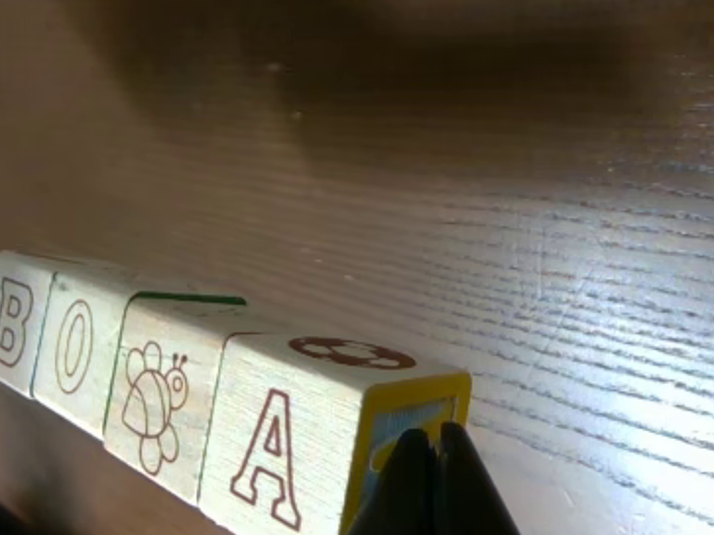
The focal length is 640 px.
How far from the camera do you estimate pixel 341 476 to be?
0.297ft

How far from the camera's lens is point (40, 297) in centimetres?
14.5

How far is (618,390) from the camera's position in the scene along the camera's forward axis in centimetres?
17.3

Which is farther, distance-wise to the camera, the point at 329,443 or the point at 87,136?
the point at 87,136

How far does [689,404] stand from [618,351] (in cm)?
2.2

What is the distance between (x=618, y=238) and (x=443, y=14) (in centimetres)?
7.7

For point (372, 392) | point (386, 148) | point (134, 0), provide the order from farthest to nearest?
point (134, 0)
point (386, 148)
point (372, 392)

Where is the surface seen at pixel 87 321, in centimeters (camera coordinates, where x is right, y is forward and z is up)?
(-5.3, 13.3, -1.1)

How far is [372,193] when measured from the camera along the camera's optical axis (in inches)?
8.10

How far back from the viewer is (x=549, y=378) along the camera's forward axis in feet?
0.61

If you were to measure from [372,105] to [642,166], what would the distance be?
0.08 metres

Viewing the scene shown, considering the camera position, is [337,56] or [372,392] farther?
[337,56]

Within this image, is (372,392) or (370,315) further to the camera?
(370,315)

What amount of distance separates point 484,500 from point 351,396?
27mm

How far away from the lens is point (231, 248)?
10.14 inches

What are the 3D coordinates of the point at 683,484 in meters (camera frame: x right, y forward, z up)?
(0.090, 0.169, -0.060)

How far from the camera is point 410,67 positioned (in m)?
0.18

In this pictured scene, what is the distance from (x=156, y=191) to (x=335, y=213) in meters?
0.10

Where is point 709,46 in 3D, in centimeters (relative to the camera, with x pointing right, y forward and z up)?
(7.9, 13.4, 5.0)

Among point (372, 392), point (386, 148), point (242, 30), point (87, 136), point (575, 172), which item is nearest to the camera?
point (372, 392)

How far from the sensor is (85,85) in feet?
0.94

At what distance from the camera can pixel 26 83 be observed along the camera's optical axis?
314 millimetres

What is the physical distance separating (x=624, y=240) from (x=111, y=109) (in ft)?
0.72
